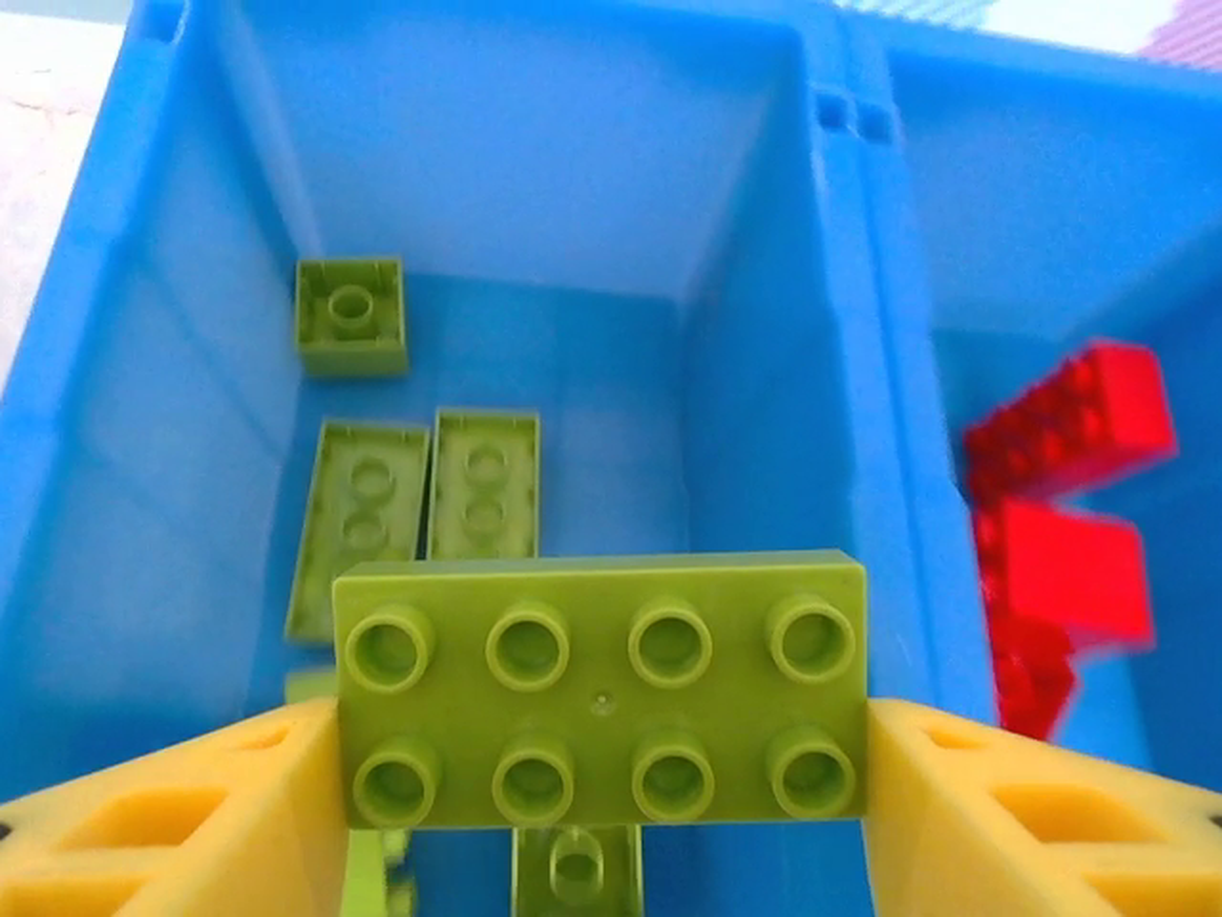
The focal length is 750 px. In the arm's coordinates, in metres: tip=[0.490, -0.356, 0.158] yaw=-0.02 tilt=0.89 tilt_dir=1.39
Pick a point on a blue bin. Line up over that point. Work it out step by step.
Blue bin: pixel (764, 344)
Going straight down, the gripper lands at: (606, 744)
Offset right in the image ≈ 0.047 m
Offset up in the image ≈ 0.090 m
Image right, in the arm's axes = (cos(yaw), sin(yaw)) = (cos(-0.02), sin(-0.02)) = (1.000, -0.020)
Image up, in the arm's axes = (-sin(yaw), cos(yaw)) = (0.020, 1.000)
Move = offset right · image right + offset up · image up = 0.047 · (1.000, -0.020) + 0.090 · (0.020, 1.000) = (0.049, 0.089) m
New position = tip + move = (0.490, -0.356) + (0.049, 0.089) = (0.539, -0.267) m
Distance to move = √(0.049² + 0.089²) = 0.102 m
Lined up already (within 0.02 m)? 0.102 ≥ 0.02, so no
